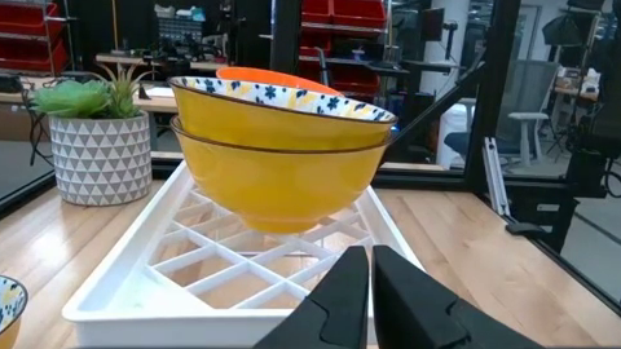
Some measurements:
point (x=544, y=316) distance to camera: 41.3 cm
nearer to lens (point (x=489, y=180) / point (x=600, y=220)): point (x=489, y=180)
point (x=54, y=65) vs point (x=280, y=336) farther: point (x=54, y=65)
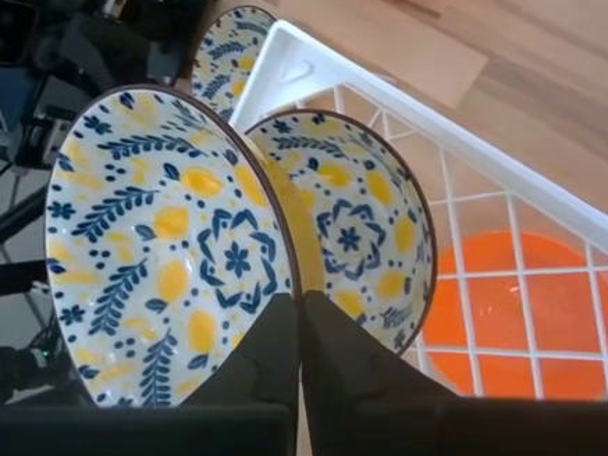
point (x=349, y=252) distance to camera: 23.5 cm
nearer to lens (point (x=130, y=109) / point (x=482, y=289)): point (x=130, y=109)
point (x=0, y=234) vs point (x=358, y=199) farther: point (x=0, y=234)
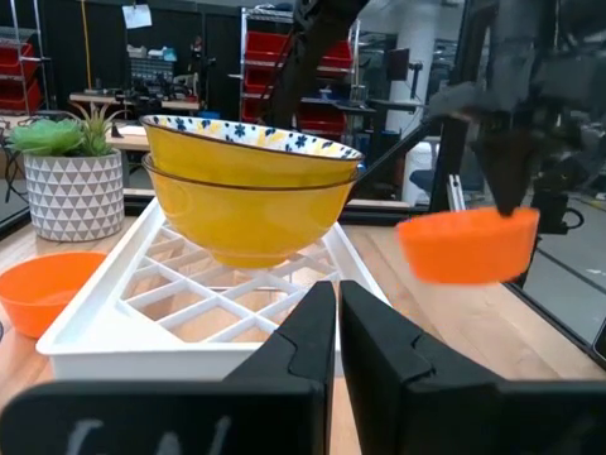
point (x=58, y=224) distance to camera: 59.5 cm
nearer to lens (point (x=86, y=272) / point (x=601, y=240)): point (x=86, y=272)
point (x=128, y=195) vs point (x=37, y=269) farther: point (x=128, y=195)
